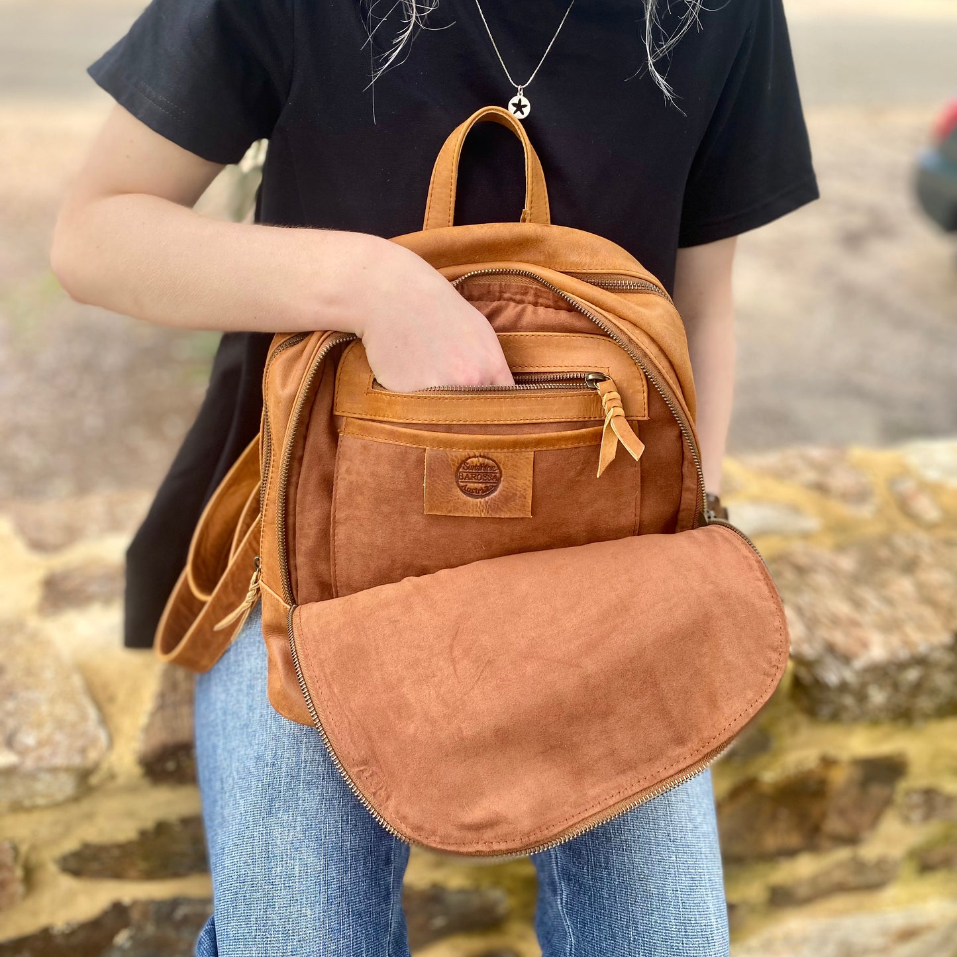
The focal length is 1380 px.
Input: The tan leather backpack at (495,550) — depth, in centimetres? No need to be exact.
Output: 89 centimetres.
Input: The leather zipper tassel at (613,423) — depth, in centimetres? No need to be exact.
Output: 86 centimetres.
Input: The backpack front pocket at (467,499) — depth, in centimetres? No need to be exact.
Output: 87 centimetres.
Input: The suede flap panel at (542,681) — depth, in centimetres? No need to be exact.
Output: 85 centimetres.
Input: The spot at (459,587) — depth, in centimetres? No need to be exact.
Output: 86 centimetres.
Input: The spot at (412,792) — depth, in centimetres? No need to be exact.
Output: 84 centimetres.
